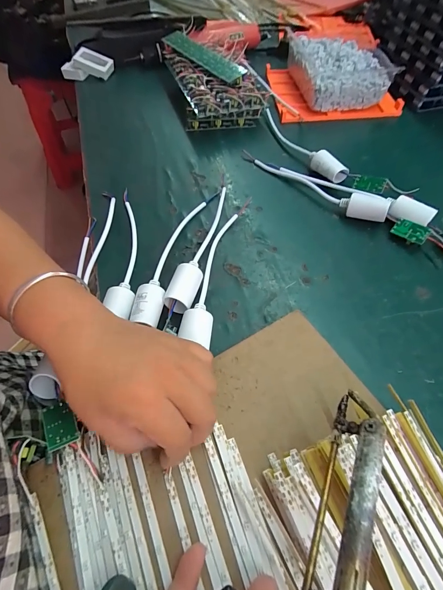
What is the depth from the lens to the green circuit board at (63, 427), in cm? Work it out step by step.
Edges: (53, 404), (65, 446)
Physical size across the view ≈ 3.3 cm
Size in the image = √((65 - 53)² + (446 - 404)²) = 44 px
Focal length ≈ 300 px
Depth = focal length · physical size / size in the image = 300 · 3.3 / 44 = 22.5 cm
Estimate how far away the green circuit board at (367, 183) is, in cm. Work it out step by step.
Edges: (353, 182), (387, 187)
Physical size across the view ≈ 4.3 cm
Size in the image = √((387 - 353)² + (187 - 182)²) = 34 px
Depth = focal length · physical size / size in the image = 300 · 4.3 / 34 = 37.9 cm
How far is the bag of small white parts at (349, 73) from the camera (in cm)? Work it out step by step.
Edges: (287, 67), (399, 67)
Physical size across the view ≈ 18.7 cm
Size in the image = 399 - 287 = 112 px
Depth = focal length · physical size / size in the image = 300 · 18.7 / 112 = 50.1 cm
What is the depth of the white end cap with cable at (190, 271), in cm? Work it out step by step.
Edges: (225, 187), (169, 308)
Physical size across the view ≈ 14.6 cm
Size in the image = √((225 - 169)² + (308 - 187)²) = 133 px
Depth = focal length · physical size / size in the image = 300 · 14.6 / 133 = 32.9 cm
